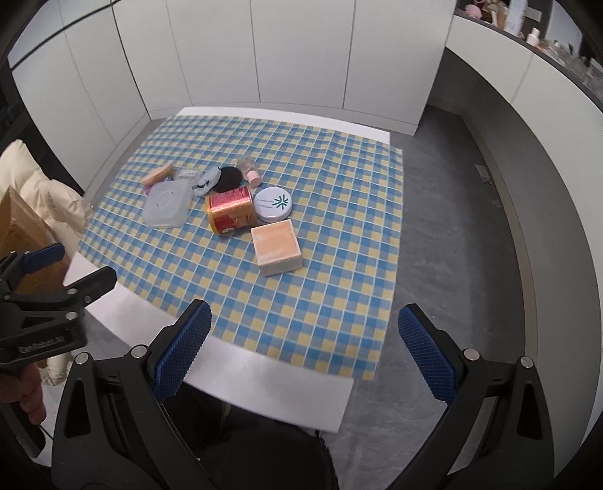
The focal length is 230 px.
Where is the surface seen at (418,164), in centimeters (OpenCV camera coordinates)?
(59.8, -38.0, 105.0)

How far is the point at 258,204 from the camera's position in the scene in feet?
1.088

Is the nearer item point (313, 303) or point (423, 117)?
point (313, 303)

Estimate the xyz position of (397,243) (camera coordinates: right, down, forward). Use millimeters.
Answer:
(140, 9, 322)

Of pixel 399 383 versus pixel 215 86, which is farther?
pixel 215 86

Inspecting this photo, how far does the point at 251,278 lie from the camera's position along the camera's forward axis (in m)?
0.295

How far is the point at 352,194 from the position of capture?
362 millimetres

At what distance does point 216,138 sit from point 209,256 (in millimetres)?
271

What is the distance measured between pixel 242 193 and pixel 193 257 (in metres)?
0.117

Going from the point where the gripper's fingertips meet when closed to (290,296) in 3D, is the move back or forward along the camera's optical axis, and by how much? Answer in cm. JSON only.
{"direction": "forward", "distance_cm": 15.5}

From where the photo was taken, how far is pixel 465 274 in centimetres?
76.6

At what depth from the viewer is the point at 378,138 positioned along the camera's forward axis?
437 mm

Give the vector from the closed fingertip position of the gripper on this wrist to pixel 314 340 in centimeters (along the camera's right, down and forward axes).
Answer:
(1.3, 8.6, 12.9)

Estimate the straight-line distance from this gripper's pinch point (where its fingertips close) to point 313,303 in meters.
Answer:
0.158

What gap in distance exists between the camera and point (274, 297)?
283 millimetres

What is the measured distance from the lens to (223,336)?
0.846 ft

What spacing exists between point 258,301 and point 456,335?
773 millimetres

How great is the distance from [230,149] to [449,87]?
1.765 meters

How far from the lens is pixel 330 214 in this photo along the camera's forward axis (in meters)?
0.343

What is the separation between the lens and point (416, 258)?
80.4 cm

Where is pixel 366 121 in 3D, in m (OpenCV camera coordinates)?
(0.361, -0.661, 1.169)

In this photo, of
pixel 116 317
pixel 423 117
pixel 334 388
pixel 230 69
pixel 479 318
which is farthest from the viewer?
pixel 423 117

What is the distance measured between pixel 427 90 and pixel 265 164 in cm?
105.9

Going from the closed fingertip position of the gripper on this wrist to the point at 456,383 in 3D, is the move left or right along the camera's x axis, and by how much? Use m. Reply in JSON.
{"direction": "right", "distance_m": 0.050}

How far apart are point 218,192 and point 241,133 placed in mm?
164

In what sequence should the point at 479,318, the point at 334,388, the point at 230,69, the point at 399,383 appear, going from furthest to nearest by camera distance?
the point at 230,69 → the point at 479,318 → the point at 399,383 → the point at 334,388
